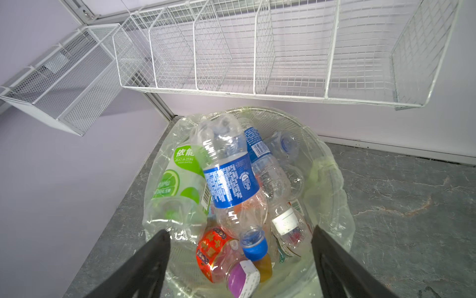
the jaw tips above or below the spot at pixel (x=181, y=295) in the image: Above.
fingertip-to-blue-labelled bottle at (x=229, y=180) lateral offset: Left: 1.0 centimetres.
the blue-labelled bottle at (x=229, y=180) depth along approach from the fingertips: 8.6 centimetres.
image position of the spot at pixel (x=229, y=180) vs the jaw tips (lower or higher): Higher.
